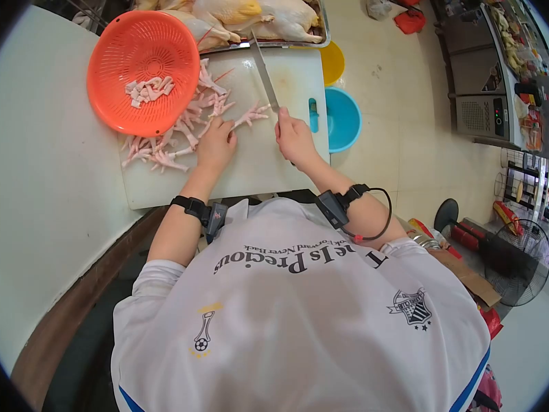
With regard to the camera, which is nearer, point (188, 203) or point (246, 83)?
point (188, 203)

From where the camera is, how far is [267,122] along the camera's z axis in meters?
0.514

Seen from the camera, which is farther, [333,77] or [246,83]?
[333,77]

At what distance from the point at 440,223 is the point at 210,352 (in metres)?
2.493

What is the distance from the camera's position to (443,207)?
1.792 m

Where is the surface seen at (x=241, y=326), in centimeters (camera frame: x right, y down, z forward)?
(-3.2, 11.3, 17.3)

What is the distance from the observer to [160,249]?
339 mm

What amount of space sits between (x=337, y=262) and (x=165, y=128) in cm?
44.2

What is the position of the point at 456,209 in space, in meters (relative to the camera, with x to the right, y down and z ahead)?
(2.151, 0.040, 1.799)

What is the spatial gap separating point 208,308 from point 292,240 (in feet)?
0.556

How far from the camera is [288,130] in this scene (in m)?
0.397

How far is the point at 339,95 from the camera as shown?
1059 millimetres

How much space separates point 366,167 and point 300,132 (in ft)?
4.233

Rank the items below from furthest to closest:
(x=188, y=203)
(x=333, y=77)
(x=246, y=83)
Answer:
(x=333, y=77) > (x=246, y=83) > (x=188, y=203)

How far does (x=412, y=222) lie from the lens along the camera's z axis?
1.672 metres

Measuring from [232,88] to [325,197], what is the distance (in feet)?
1.206

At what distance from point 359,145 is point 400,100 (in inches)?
22.72

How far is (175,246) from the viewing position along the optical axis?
0.345 meters

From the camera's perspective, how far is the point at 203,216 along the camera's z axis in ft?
1.355

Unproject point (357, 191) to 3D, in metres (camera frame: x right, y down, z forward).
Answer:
(0.161, -0.027, 0.385)

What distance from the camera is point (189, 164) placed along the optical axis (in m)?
0.510

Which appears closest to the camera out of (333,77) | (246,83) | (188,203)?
(188,203)
